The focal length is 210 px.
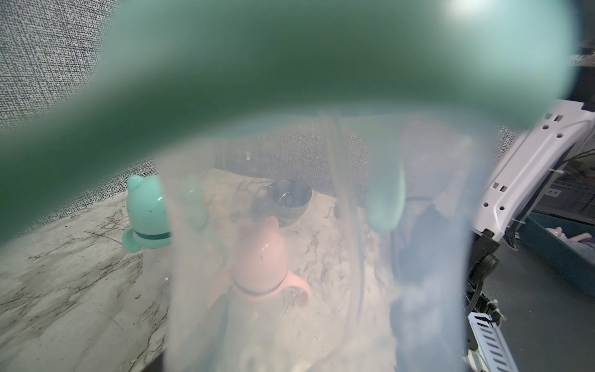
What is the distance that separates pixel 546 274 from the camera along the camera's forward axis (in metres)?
0.495

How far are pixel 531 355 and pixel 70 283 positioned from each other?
0.722 m

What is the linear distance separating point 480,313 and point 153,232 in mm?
542

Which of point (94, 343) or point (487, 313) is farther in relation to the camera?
point (487, 313)

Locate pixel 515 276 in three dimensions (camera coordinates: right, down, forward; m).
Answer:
(0.483, 0.185, 0.473)

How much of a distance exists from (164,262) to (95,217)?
208 millimetres

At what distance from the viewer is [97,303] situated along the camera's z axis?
293 mm

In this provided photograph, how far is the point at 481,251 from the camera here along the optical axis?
1.018 ft

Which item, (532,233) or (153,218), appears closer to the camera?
(153,218)

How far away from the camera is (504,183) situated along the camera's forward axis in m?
0.299

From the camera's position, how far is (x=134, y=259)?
1.185 ft

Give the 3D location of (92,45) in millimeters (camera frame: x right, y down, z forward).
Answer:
(-452, -288, 443)

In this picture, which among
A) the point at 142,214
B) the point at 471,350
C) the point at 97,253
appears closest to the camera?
the point at 142,214

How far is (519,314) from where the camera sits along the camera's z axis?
390 mm

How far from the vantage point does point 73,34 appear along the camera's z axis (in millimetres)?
413

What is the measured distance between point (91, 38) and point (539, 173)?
0.833m

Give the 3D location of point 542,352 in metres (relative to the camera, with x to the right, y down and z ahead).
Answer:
(0.385, 0.248, 0.334)

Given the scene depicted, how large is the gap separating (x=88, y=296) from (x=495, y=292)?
2.352ft

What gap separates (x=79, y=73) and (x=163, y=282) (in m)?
0.455

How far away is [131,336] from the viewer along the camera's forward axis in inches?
10.54

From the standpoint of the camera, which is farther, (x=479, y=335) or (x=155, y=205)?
(x=479, y=335)

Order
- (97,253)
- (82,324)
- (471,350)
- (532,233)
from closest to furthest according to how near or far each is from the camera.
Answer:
(82,324) < (471,350) < (97,253) < (532,233)

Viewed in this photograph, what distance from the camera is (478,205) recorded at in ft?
1.001
